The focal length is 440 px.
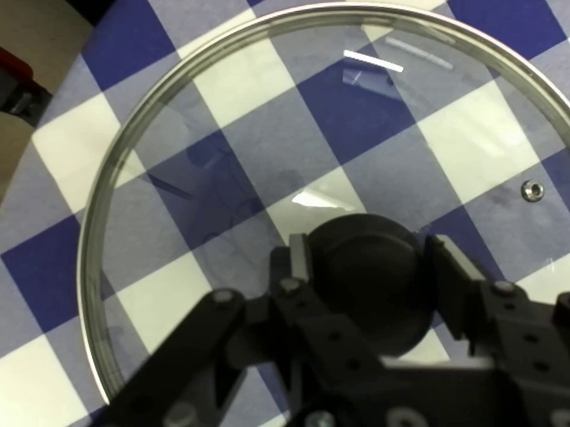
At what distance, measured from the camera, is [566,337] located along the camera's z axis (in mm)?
116

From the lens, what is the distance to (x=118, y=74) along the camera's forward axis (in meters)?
0.209

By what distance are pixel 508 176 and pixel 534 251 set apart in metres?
0.037

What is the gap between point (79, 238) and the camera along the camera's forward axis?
21.5cm

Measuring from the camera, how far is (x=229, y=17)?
0.206 m

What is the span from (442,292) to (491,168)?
83 millimetres

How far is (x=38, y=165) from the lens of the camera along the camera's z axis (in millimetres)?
215

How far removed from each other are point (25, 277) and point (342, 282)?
163 mm

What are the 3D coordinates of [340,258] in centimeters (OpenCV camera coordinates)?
(2.0, 1.6, 15.3)

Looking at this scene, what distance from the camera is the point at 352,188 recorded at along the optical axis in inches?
8.11

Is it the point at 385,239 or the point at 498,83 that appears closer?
the point at 385,239

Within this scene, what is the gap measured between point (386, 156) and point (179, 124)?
0.100 metres

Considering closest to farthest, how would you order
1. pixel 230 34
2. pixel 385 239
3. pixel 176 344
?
pixel 176 344 → pixel 385 239 → pixel 230 34

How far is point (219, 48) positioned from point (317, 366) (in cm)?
16.0

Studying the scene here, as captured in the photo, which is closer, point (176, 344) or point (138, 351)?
point (176, 344)

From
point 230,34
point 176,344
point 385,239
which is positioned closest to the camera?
point 176,344

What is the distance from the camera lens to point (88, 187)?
21.4 cm

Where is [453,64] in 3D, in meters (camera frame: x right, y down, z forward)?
(0.077, -0.069, 0.200)

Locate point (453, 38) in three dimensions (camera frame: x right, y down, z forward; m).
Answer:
(0.075, -0.078, 0.194)

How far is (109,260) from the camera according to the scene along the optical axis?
8.34 inches

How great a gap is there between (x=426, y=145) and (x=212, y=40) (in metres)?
0.110

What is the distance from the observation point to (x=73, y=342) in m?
0.217
